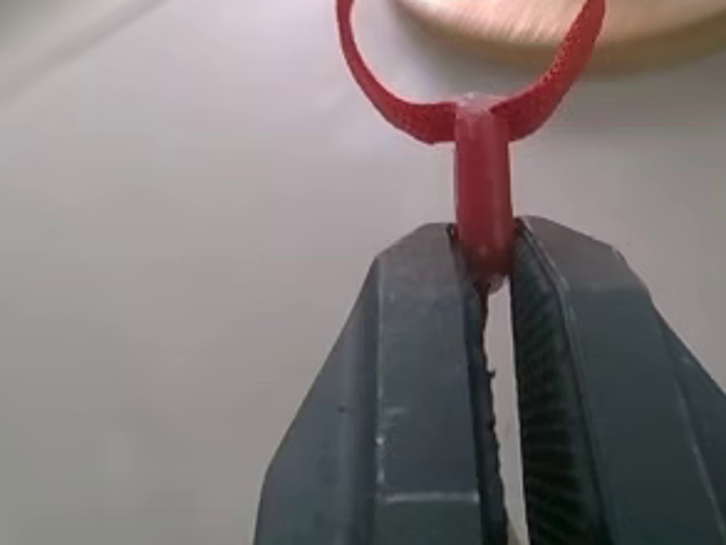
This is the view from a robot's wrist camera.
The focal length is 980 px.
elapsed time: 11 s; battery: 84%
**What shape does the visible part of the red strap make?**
It makes a curved U shape.

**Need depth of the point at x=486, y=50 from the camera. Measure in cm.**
Roughly 25.6 cm from the viewpoint.

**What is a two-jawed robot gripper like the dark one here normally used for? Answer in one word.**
Grasping

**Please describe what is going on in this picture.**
A dark gripper with two jaws is pinching a red piece that has a curved red strap attached to it. Behind it is a plain, pale surface, and part of a light wood-coloured object shows at the top.

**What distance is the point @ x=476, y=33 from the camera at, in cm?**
25.6 cm, roughly.

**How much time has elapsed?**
The elapsed time is 11 seconds.

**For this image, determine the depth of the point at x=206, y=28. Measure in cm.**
About 31.7 cm from the camera.

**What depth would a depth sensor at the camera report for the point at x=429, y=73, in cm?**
It's roughly 26.2 cm from the lens.

